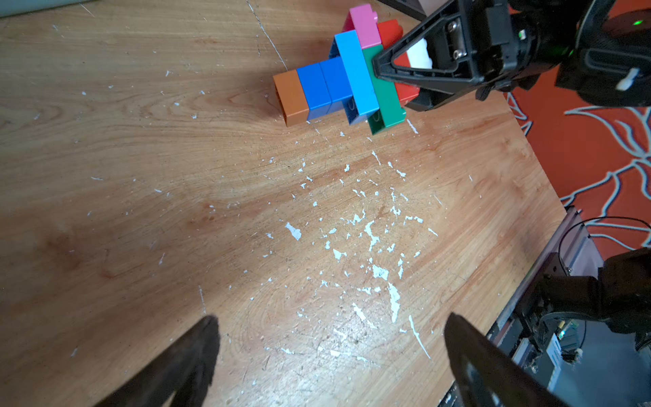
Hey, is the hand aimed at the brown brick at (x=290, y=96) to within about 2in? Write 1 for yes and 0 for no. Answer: 0
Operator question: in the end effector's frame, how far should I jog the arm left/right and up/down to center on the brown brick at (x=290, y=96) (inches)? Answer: 1.3in to the left, then 2.8in up
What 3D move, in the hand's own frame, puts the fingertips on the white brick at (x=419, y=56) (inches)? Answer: 3.3in to the right, then 4.0in up, then 7.3in forward
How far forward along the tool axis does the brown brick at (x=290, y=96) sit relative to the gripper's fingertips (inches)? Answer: About 5.8in
